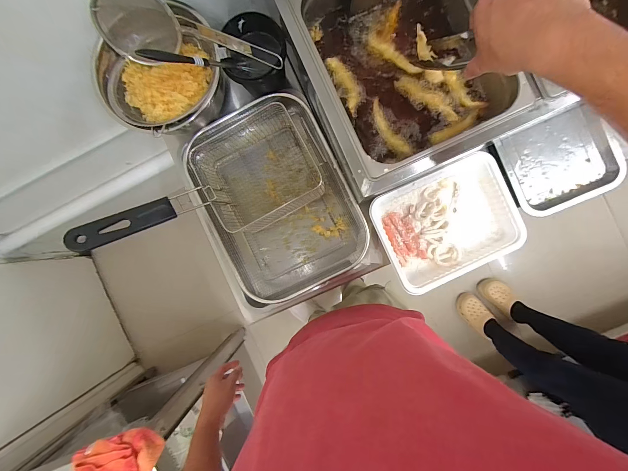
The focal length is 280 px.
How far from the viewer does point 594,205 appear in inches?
49.80

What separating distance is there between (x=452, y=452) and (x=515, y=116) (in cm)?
43.8

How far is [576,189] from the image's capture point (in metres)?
0.564

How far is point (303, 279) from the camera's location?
622mm

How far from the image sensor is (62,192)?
45.88 inches

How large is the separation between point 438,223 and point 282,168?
0.337m

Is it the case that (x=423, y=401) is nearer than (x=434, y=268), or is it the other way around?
(x=423, y=401)

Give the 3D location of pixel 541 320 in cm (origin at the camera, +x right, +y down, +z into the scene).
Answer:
(91.5, 34.3, 113.3)

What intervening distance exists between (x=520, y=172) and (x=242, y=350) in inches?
52.79

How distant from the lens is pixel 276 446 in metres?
0.257

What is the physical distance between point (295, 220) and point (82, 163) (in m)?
1.165

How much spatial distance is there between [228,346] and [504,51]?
130.4cm

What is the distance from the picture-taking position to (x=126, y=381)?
4.518ft

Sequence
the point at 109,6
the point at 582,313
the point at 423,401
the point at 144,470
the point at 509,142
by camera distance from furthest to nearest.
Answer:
the point at 582,313, the point at 144,470, the point at 509,142, the point at 109,6, the point at 423,401

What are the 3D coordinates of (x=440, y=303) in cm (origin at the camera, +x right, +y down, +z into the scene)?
(60.4, 32.8, 135.2)

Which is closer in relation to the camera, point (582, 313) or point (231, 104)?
point (231, 104)

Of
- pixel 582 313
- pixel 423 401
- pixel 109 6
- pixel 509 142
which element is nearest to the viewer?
pixel 423 401

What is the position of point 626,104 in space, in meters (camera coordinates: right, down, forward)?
(0.248, -0.104, 0.224)

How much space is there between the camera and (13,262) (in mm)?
1125

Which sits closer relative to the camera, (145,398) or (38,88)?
(38,88)

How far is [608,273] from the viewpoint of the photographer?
4.087ft

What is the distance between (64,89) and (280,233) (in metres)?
1.255

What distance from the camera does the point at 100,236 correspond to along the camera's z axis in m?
0.408
